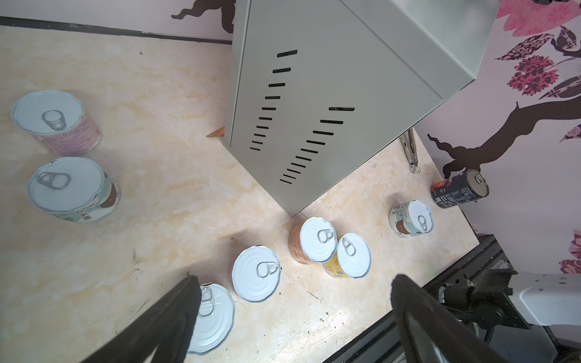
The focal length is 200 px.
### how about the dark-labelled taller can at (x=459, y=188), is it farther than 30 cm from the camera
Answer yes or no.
yes

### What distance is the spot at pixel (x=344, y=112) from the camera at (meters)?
approx. 0.203 m

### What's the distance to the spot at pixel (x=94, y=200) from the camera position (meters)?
approx. 0.275 m

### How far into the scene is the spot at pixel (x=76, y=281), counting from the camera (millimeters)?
approx. 279 mm

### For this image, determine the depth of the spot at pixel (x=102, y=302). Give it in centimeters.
approx. 28.0 cm

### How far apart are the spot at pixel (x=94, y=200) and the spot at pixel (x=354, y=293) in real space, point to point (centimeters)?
approx. 45.9 cm

